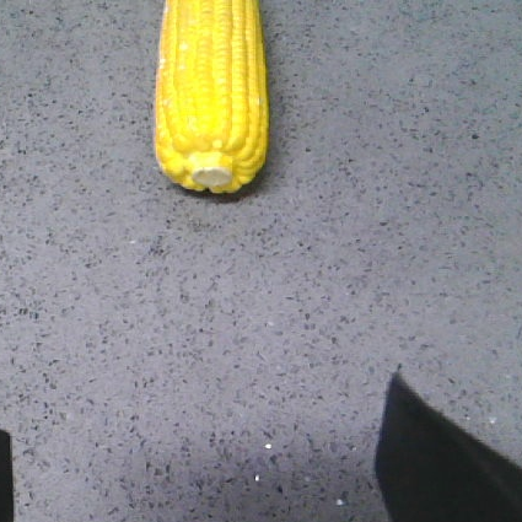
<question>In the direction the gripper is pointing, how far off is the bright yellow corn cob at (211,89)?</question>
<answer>17.6 cm forward.</answer>
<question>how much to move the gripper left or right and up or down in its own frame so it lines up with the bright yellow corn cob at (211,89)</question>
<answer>1.0 cm right, 5.6 cm up.</answer>
